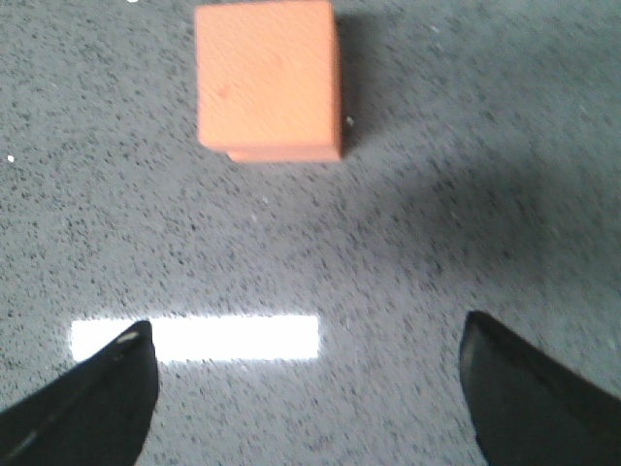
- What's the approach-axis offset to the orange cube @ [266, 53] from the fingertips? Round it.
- 5 in
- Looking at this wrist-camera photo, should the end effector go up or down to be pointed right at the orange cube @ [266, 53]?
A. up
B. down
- A. up
